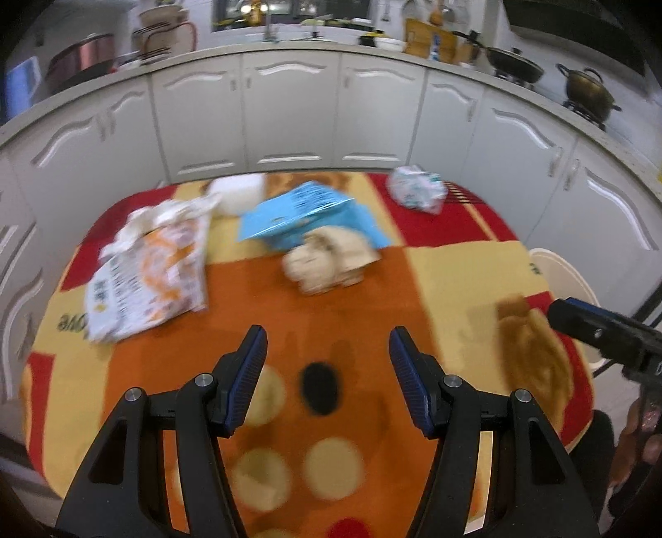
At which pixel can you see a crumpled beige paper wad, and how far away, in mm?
[326,261], 171 mm

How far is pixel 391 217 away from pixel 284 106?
1082 millimetres

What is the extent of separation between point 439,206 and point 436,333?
16.2 centimetres

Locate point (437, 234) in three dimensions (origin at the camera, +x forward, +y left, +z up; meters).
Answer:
(0.253, -0.117, 0.040)

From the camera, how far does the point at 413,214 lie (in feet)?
0.900

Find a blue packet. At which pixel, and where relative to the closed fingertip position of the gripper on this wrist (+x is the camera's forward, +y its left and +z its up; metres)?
[306,215], offset (0.054, 0.015, 0.076)

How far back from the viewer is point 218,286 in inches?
7.48

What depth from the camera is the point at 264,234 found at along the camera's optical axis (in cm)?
17.3

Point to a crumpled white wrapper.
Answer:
[416,188]

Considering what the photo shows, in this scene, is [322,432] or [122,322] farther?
[122,322]

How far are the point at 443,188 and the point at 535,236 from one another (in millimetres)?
665

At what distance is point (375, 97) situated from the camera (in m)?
1.053

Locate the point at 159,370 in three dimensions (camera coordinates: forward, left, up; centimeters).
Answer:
(13.9, 11.6, -6.8)

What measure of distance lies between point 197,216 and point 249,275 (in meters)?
0.072

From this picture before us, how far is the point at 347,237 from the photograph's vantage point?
17.5 centimetres

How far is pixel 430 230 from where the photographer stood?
25.7 cm

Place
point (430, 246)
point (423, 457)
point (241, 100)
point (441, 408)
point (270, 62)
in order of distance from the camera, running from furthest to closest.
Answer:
point (241, 100) > point (270, 62) > point (430, 246) > point (423, 457) > point (441, 408)

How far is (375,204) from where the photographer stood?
280 mm

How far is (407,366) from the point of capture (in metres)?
0.089

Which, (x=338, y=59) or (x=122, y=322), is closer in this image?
(x=122, y=322)
